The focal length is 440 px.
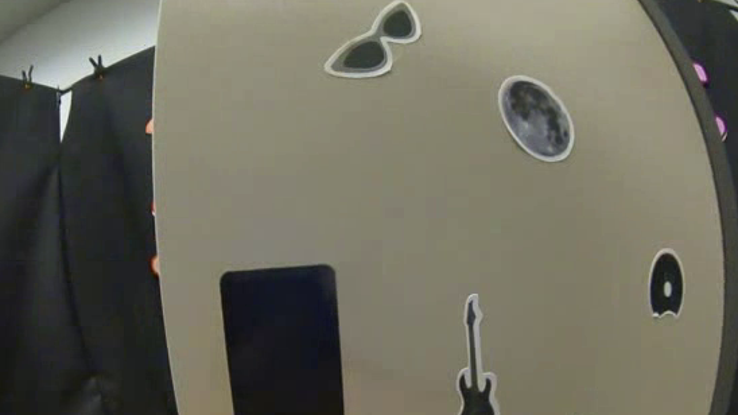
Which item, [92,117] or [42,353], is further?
[92,117]

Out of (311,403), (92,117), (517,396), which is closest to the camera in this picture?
(311,403)

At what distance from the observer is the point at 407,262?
0.151 metres

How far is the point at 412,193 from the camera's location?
15.4cm

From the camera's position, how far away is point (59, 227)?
1.016m

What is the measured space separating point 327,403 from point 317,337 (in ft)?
0.078

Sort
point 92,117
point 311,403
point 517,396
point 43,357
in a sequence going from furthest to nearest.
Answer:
point 92,117
point 43,357
point 517,396
point 311,403

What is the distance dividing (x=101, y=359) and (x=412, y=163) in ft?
4.038

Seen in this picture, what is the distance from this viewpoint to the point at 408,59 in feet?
0.521

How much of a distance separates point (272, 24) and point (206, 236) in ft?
0.330

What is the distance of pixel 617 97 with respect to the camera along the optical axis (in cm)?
15.2

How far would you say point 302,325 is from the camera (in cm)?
12.0

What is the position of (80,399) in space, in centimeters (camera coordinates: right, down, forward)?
(-78.2, 55.8, 85.6)

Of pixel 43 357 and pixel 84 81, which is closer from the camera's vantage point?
pixel 43 357

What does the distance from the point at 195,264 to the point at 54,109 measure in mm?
1488

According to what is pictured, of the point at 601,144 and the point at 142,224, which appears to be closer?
the point at 601,144

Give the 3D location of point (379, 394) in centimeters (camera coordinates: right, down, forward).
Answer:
(0.6, 7.7, 14.4)

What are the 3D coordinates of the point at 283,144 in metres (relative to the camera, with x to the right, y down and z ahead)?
(-0.030, -0.027, 0.154)

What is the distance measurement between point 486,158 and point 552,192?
0.028 metres

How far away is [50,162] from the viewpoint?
1.077 m

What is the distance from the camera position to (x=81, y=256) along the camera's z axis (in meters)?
1.028

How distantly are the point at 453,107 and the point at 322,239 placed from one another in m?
0.074

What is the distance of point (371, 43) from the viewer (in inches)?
6.30
